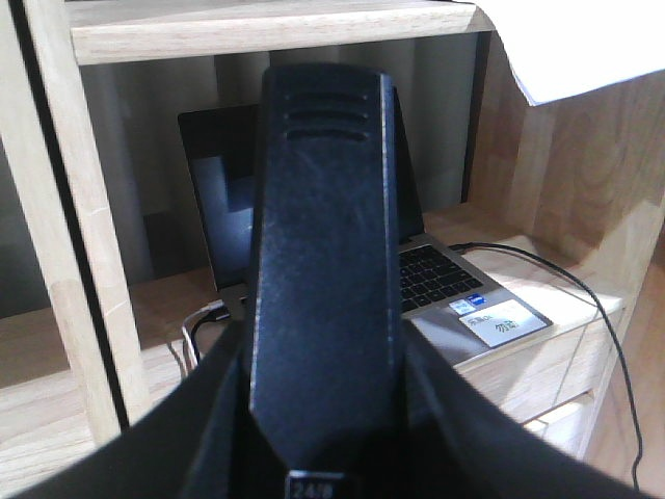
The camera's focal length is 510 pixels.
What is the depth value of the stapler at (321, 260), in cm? 9.8
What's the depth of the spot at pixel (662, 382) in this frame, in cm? 63.0
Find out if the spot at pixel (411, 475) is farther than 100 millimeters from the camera no
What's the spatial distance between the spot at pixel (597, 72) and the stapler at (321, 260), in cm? 33.5
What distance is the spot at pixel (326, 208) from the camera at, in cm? 10.3
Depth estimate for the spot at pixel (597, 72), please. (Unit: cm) 35.1
